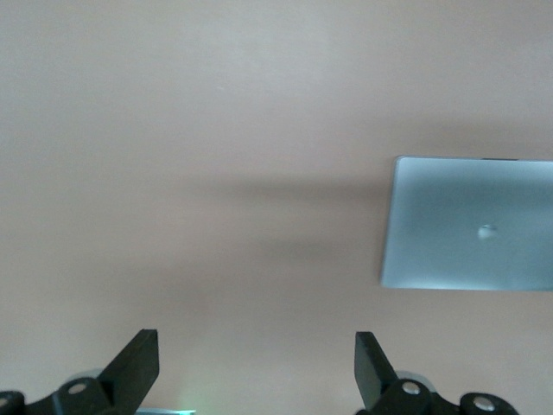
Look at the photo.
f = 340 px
Prompt: How far is the surface at (489,366) from where the picture was taken, in centimetres?
Response: 58.4

Prompt: Estimate depth: the surface at (70,38). Give it in centimetres.
Response: 43.8

Prompt: From this vantage point, how far off is the surface at (354,239), in centimetres?
Response: 51.8

Prompt: What's the z-distance of the surface at (180,107) from the camera, in centimetres?
Response: 46.3

